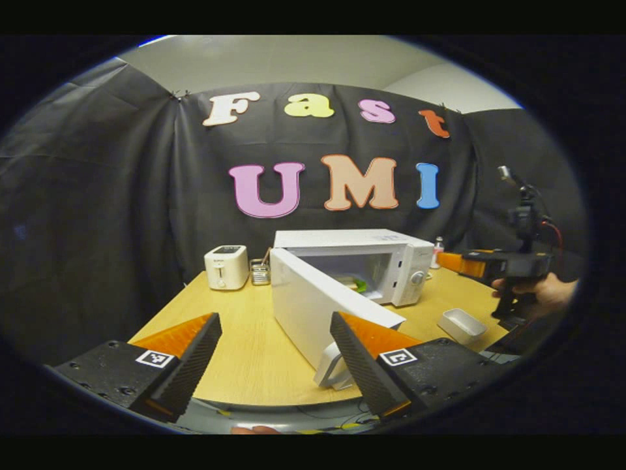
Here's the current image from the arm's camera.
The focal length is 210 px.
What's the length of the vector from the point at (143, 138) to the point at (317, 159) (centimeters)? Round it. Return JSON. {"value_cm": 76}
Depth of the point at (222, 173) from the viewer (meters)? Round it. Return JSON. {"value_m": 0.80}
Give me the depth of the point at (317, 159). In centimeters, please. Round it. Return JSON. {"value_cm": 82}
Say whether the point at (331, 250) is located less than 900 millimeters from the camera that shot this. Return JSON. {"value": true}
